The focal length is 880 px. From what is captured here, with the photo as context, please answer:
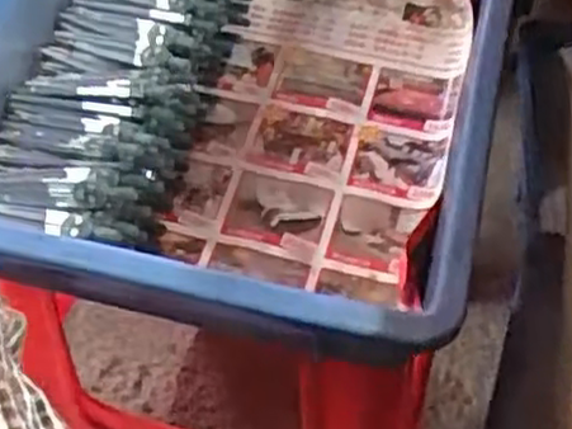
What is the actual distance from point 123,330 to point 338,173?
520mm

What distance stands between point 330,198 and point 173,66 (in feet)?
0.380

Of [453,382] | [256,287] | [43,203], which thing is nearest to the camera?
[256,287]

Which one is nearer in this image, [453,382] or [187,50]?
[187,50]

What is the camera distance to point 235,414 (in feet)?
3.103

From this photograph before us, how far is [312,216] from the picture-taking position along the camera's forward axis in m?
0.484

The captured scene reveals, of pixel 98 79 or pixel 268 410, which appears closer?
pixel 98 79

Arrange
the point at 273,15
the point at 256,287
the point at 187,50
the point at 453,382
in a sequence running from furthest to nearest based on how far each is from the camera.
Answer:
the point at 453,382
the point at 273,15
the point at 187,50
the point at 256,287

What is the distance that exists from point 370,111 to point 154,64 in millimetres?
129

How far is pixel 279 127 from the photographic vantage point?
1.693 ft

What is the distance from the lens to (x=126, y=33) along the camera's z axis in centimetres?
52.2

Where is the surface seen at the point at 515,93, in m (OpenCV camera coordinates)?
(0.280, -0.149, 1.081)

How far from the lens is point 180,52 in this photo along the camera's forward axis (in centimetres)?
49.8

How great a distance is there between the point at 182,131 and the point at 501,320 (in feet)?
1.761

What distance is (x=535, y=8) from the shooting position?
100.7 centimetres

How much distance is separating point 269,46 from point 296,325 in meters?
0.226

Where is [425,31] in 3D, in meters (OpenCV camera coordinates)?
(0.088, -0.116, 0.552)

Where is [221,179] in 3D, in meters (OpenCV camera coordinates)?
(-0.037, -0.020, 0.500)

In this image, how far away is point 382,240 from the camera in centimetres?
47.4

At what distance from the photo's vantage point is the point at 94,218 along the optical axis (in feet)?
1.460

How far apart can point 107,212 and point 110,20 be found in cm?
14.7

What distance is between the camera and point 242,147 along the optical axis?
0.513 metres
